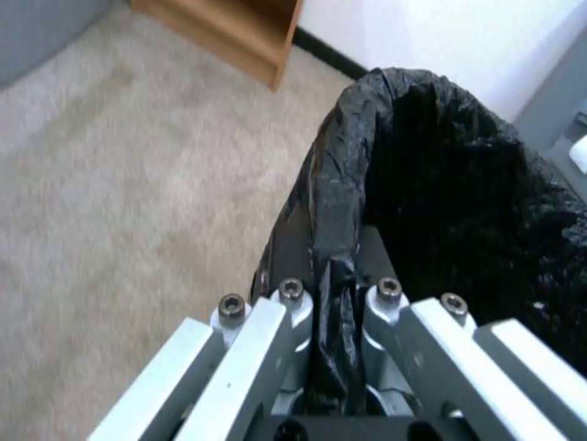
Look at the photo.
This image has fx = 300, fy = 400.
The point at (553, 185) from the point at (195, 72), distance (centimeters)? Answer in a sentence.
distance from the point at (553, 185) to the point at (195, 72) is roughly 69.5 cm
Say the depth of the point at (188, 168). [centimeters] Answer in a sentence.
The camera is separated from the point at (188, 168) by 53.0 cm.
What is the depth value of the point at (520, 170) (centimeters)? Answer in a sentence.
Relative to the camera, the point at (520, 170) sits at a depth of 18.5 cm.
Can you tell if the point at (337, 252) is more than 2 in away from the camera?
Yep
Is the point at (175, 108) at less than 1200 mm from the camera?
Yep
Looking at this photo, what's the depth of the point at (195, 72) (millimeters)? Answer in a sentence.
The point at (195, 72) lies at roughly 701 mm from the camera.
